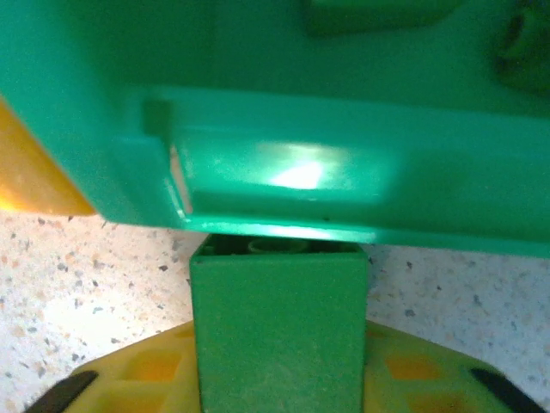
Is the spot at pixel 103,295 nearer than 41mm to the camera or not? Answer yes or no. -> No
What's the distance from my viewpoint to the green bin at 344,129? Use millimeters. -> 39mm
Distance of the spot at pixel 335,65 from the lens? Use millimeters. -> 79mm
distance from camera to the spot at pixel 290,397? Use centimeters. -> 6.4cm
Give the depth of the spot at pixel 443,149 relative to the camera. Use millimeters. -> 41mm
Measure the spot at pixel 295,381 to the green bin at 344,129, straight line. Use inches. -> 1.9in
